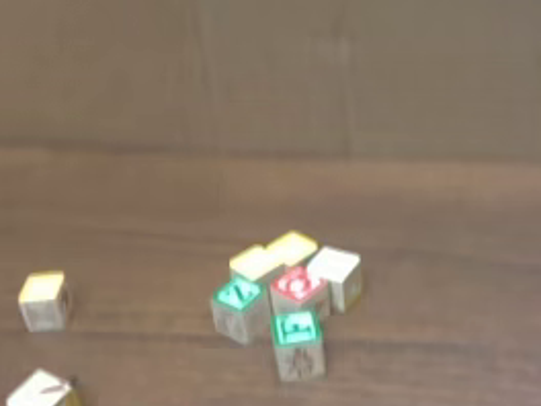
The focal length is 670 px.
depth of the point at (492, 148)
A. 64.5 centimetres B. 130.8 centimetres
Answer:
A
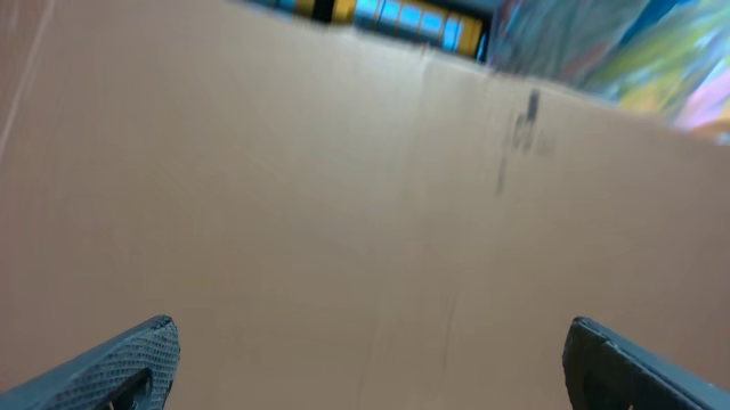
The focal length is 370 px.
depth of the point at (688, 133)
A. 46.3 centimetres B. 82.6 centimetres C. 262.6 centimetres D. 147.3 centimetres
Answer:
B
